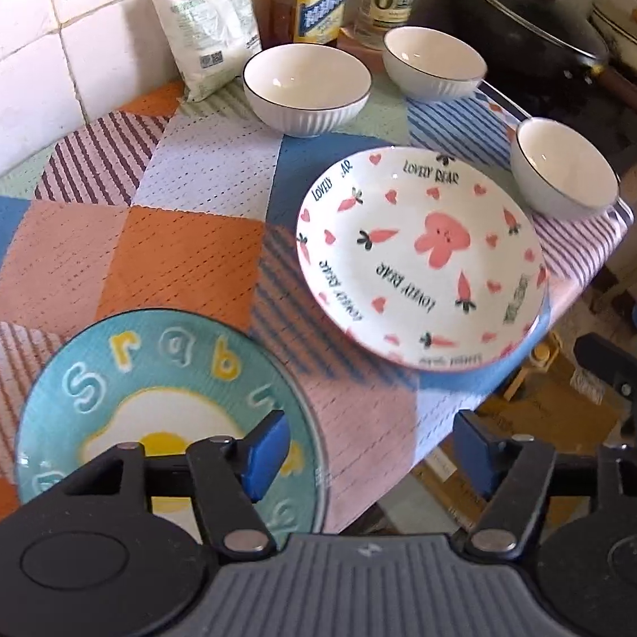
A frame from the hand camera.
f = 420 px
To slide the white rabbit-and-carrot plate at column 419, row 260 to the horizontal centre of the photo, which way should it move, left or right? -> left
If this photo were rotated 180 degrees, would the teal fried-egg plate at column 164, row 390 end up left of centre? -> no
